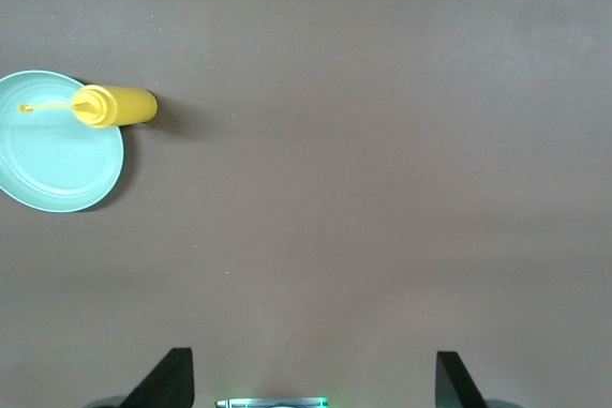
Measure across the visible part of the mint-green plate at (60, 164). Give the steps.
Real span ≈ 19.3 cm
Opposite edges: (61, 75), (61, 211)
Apparent span = 211 − 75 = 136 px
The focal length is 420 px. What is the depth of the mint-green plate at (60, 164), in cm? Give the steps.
Depth = focal length × real span / apparent span = 420 × 19.3 / 136 = 59.6 cm
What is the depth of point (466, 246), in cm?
68.6
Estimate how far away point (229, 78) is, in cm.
59.3
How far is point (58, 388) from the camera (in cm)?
70.1
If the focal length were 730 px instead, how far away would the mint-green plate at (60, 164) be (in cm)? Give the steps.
Depth = focal length × real span / apparent span = 730 × 19.3 / 136 = 103.6 cm
